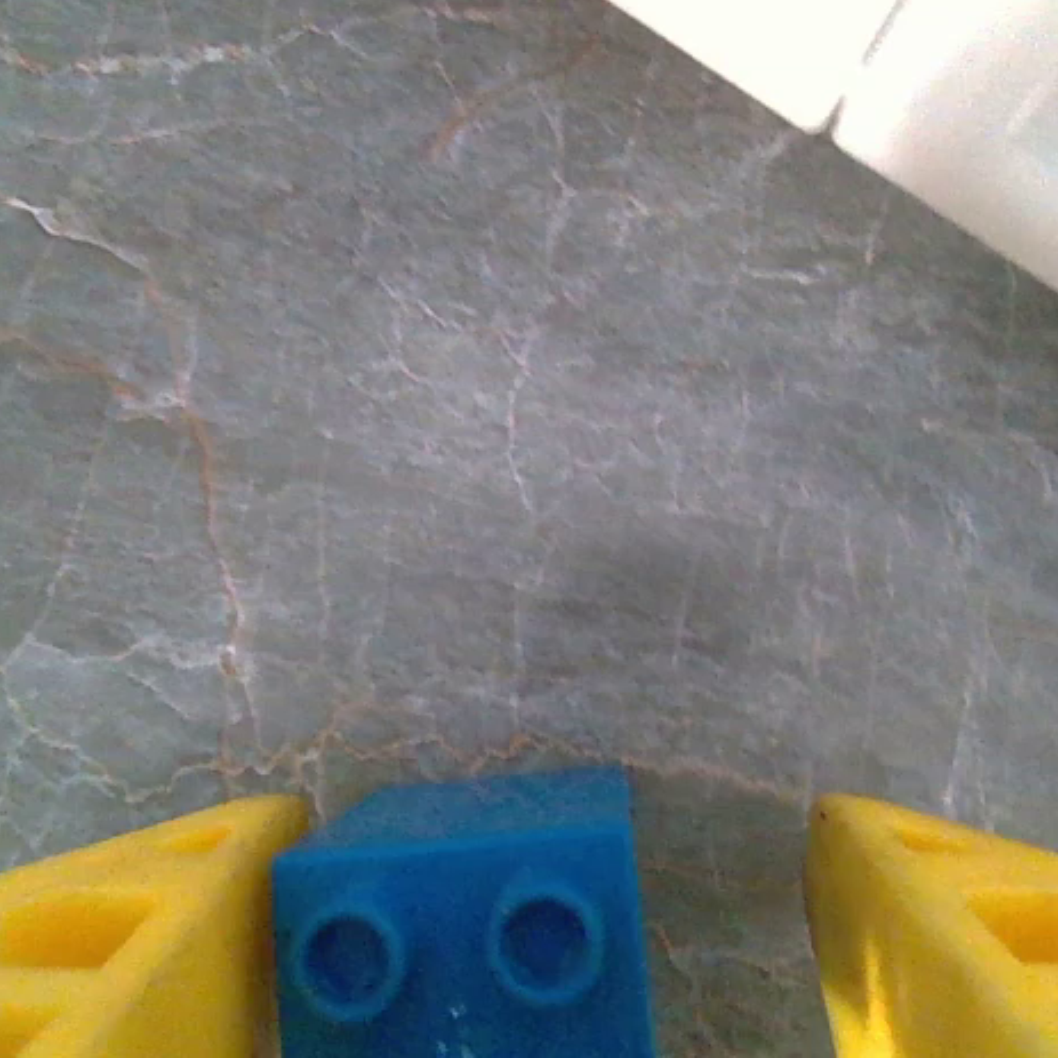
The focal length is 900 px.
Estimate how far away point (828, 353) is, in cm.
11.9
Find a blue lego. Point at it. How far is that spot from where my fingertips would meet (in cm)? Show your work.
Where the fingertips would meet: at (559, 838), depth ~ 9.3 cm
Blue lego: at (467, 922), depth ~ 7.3 cm
Ahead = object depth - fingertip depth = 7.3 - 9.3 = -2.0 cm
Right of the fingertips ~ -0.8 cm
Down from the fingertips ~ -0.1 cm
Total distance = sqrt(ahead**2 + right**2 + down**2) = sqrt((-2.0)**2 + (-0.8)**2 + (-0.1)**2) = 2.2 cm
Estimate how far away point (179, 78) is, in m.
0.132
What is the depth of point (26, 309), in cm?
12.8
